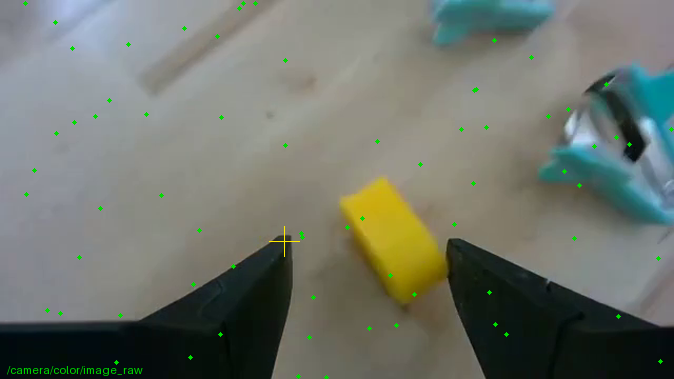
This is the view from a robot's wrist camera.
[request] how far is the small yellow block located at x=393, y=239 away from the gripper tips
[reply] 2.0cm
